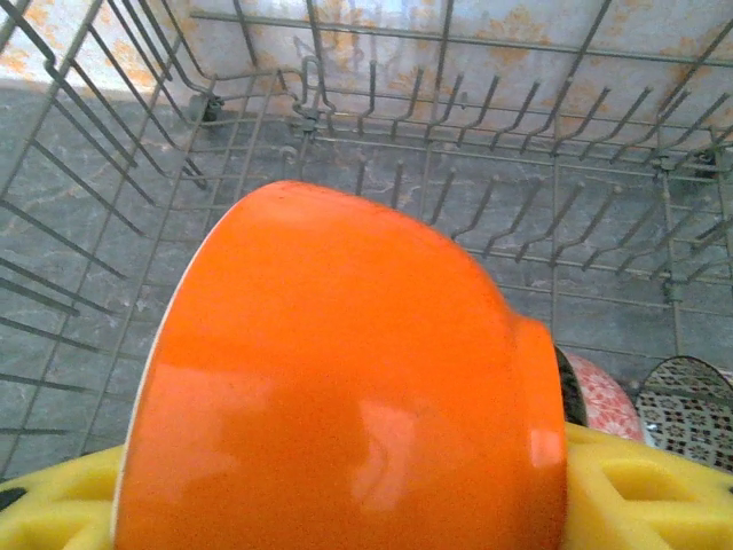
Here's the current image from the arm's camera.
I'd like the distance from the camera to the spot at (274,272). Use a full sentence.
The depth of the spot at (274,272) is 7.1 centimetres.
I'd like to know which is nearer the camera: the spot at (459,440) or the spot at (211,92). Use a full sentence.
Of the spot at (459,440) and the spot at (211,92), the camera is closer to the spot at (459,440).
How far away from the viewer does the spot at (433,482) sit? Use a full sentence.
The camera sees the spot at (433,482) at a depth of 6.4 centimetres.
Range to the spot at (315,306)? Use a full sentence.
The spot at (315,306) is at a depth of 6.9 centimetres.
I'm wondering how far the spot at (459,440) is from the spot at (211,92). Use a full sentence.
The distance separating the spot at (211,92) and the spot at (459,440) is roughly 44.8 centimetres.
Say the depth of the spot at (451,507). Use a full sentence.
The spot at (451,507) appears at a camera distance of 6.4 centimetres.
